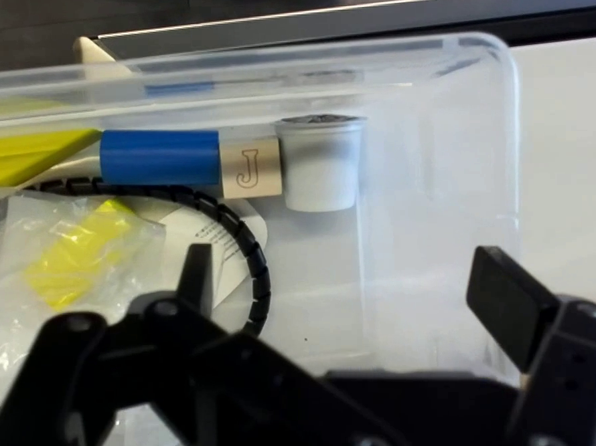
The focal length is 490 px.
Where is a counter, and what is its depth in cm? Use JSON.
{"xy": [592, 137], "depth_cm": 29.8}
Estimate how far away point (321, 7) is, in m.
1.15
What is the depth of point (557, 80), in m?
0.29
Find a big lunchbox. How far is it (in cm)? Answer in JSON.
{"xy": [439, 144], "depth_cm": 29.2}
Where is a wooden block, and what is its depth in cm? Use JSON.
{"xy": [250, 168], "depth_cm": 26.2}
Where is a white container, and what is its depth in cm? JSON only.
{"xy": [321, 168], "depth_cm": 27.0}
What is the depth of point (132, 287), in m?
0.29
